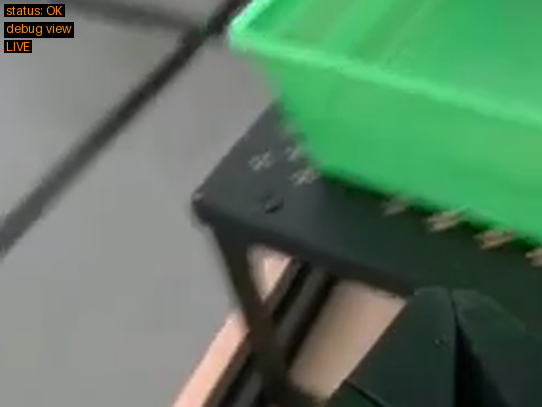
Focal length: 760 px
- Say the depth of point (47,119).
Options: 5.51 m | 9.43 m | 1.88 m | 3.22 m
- 1.88 m
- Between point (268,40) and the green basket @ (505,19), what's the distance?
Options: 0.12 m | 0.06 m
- 0.12 m
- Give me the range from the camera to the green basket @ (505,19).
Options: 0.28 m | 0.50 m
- 0.28 m
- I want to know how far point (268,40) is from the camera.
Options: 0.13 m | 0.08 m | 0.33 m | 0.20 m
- 0.20 m
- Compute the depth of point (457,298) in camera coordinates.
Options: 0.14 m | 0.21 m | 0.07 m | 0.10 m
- 0.10 m
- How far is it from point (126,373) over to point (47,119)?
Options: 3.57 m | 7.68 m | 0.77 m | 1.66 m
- 0.77 m
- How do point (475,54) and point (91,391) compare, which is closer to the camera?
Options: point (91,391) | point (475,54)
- point (475,54)
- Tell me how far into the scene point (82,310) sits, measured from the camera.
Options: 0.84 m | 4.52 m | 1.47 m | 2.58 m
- 1.47 m
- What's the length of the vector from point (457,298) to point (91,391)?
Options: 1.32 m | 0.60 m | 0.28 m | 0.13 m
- 1.32 m
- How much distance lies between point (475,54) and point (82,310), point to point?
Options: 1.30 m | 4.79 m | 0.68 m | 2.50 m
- 1.30 m
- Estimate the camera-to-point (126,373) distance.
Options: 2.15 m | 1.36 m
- 1.36 m
